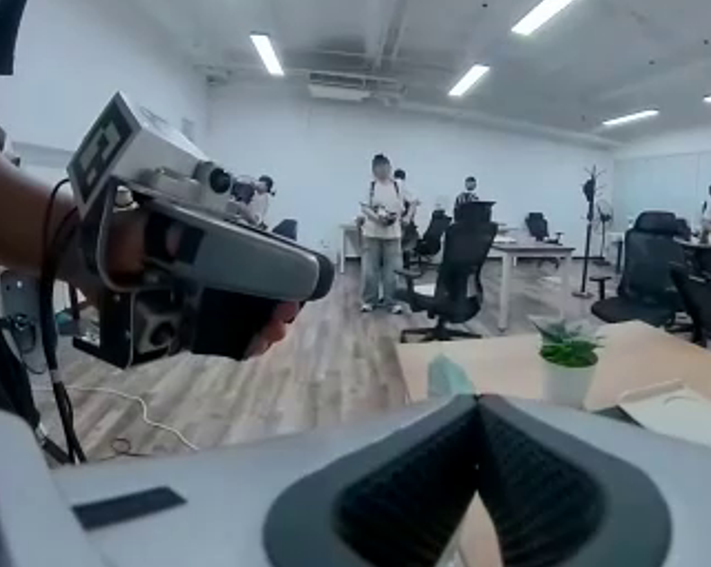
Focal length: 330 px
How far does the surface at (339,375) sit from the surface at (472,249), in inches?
Looks like 48.7 inches.
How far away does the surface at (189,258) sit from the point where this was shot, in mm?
175 millimeters, roughly.
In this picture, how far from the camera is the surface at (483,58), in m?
I'd estimate 4.220 meters.
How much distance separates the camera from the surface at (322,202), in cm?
The camera is 545.4 centimeters from the surface at (322,202).
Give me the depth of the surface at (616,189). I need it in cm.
The camera is 490.8 centimeters from the surface at (616,189).
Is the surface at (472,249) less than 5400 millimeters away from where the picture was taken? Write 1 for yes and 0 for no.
1
